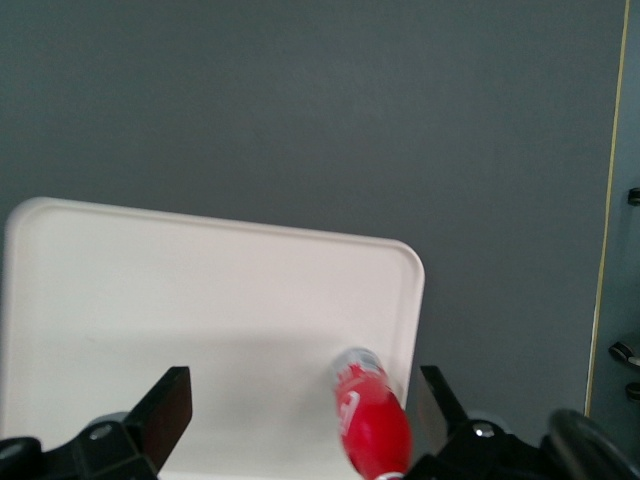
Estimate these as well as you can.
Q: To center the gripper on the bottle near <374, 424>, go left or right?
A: right
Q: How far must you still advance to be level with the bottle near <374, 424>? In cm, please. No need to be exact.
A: 9 centimeters
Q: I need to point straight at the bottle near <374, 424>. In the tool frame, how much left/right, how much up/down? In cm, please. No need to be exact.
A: right by 4 centimeters / down by 8 centimeters
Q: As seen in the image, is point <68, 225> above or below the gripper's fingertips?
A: above
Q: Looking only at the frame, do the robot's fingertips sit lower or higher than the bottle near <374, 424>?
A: higher
